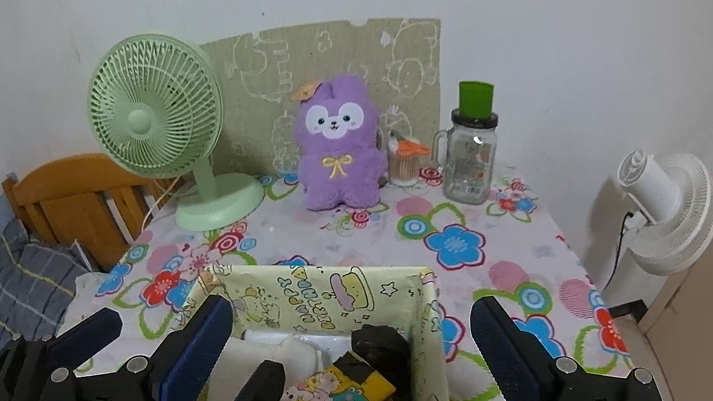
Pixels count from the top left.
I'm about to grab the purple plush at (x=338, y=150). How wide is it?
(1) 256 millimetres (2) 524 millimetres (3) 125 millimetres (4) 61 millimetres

3

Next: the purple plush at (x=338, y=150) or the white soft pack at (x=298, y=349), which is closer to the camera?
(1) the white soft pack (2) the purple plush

1

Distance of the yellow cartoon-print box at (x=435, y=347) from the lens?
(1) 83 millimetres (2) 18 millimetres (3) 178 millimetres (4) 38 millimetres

3

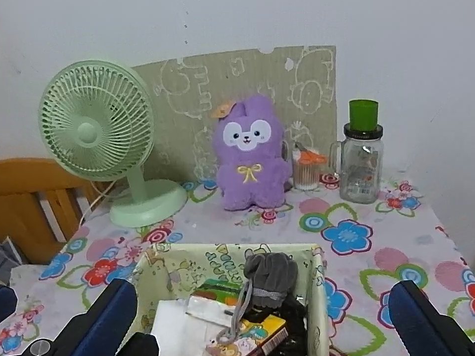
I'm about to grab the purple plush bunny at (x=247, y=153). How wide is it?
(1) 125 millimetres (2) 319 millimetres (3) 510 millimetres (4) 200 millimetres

1

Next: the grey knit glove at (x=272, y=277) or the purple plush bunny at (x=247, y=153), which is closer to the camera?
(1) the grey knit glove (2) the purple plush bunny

1

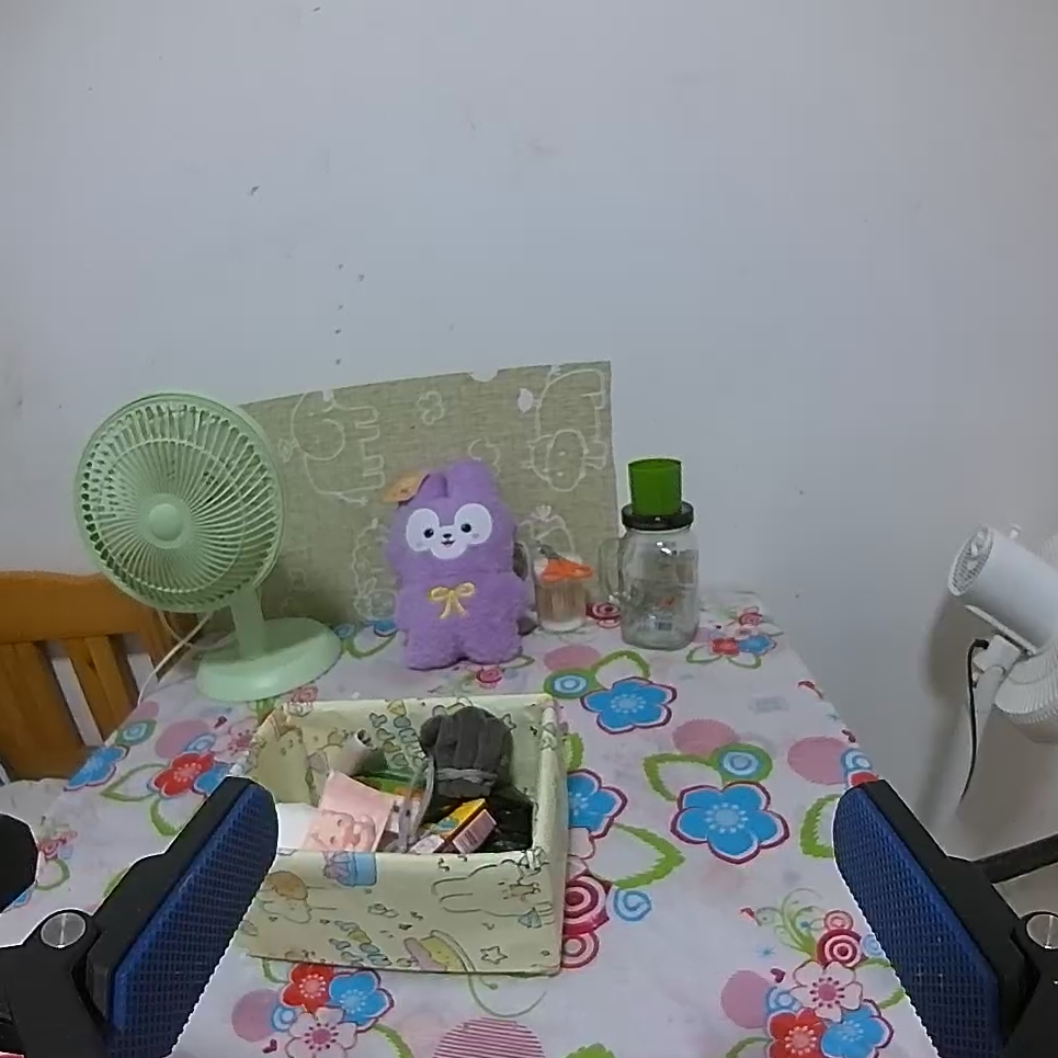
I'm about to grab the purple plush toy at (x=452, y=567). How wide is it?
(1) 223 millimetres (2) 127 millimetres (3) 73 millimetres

2

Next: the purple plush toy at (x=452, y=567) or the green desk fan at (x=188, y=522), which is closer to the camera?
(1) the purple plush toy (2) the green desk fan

2

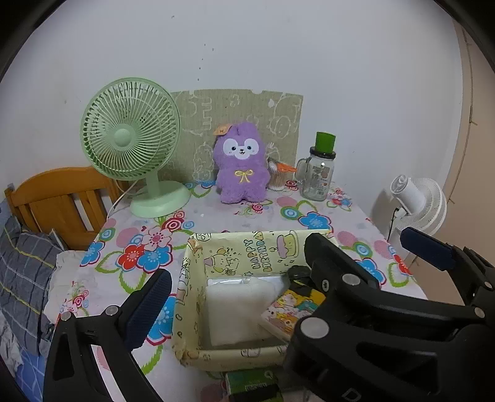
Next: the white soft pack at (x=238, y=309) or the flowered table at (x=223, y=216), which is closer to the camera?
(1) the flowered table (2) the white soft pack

2

